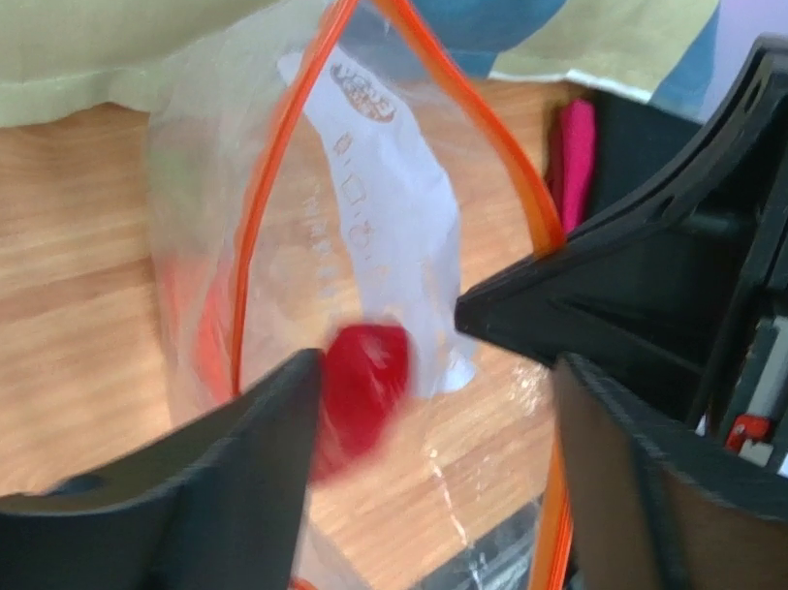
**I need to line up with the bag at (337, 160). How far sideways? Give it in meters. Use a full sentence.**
For the fingers to line up with the bag at (337, 160), the hand should shift 0.036 meters left.

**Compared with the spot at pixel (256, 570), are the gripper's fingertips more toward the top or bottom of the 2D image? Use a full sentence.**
The gripper's fingertips are nearer the top of the 2D image than the spot at pixel (256, 570).

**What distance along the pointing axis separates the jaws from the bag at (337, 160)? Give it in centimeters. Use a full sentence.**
The along-axis distance from the fingertips to the bag at (337, 160) works out to 8.8 centimeters.

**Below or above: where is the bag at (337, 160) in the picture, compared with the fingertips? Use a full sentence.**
The bag at (337, 160) appears above the fingertips in the picture.

